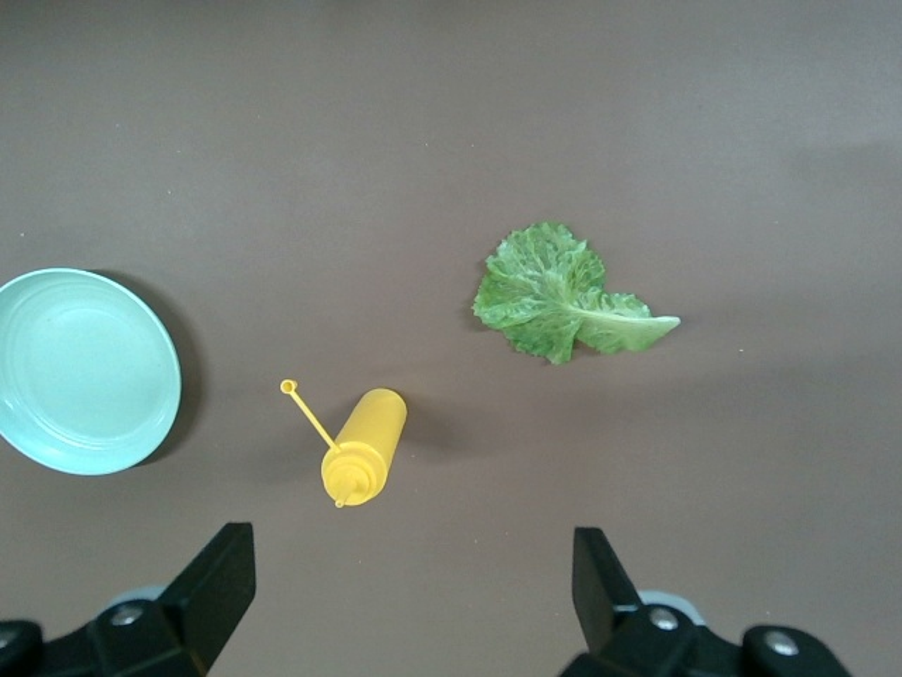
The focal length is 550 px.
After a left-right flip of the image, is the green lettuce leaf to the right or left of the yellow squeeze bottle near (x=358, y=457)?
left
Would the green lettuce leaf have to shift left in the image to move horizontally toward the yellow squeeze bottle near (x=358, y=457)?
yes
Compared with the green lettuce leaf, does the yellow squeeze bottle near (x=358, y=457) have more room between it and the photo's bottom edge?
no
